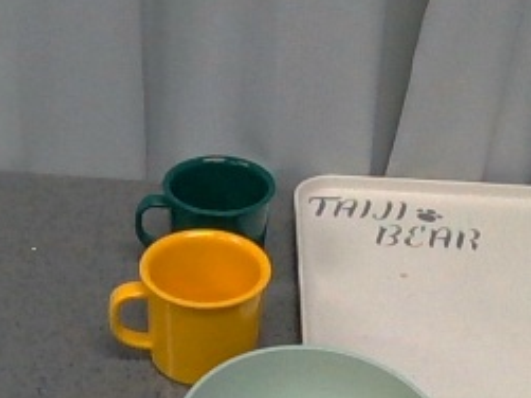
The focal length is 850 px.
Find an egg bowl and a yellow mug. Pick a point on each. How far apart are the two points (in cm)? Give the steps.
Egg bowl: at (324, 386), depth ~ 46.1 cm
Yellow mug: at (202, 280), depth ~ 53.0 cm
Gap across the image ~ 9.0 cm
Depth gap = 53.0 - 46.1 = 6.9 cm
Total distance = sqrt(gap across the image**2 + depth gap**2) = sqrt(9.0**2 + 6.9**2) = 11.3 cm
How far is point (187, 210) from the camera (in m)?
0.55
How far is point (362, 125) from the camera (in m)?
0.69
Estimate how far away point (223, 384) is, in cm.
44.4
